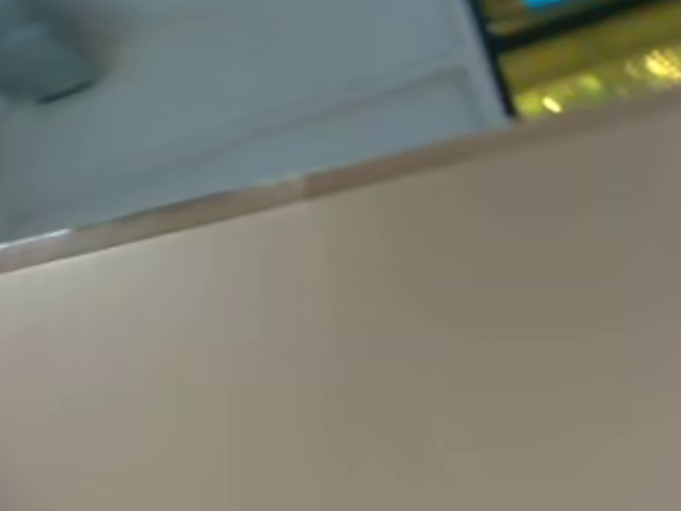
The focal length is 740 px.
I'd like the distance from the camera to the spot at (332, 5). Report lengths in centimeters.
about 266.0 centimeters
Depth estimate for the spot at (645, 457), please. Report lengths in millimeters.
about 756 millimeters
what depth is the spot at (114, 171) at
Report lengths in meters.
about 2.743 meters
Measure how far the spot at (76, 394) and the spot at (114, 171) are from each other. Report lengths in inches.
about 80.2 inches
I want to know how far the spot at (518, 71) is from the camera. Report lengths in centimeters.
about 262.3 centimeters
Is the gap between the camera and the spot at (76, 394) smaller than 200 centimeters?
yes
